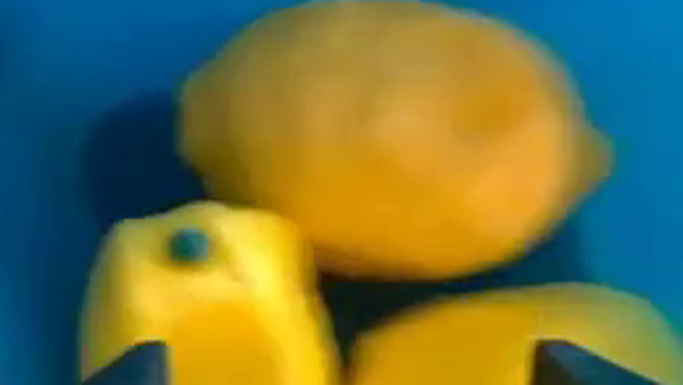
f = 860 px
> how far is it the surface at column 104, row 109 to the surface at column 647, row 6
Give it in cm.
10.5 centimetres
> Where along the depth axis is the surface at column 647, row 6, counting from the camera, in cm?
15.8 centimetres
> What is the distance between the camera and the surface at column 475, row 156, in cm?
14.1 centimetres
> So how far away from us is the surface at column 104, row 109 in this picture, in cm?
17.2 centimetres
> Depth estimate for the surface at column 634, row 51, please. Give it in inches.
6.5 inches
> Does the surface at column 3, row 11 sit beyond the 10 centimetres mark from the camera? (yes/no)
yes
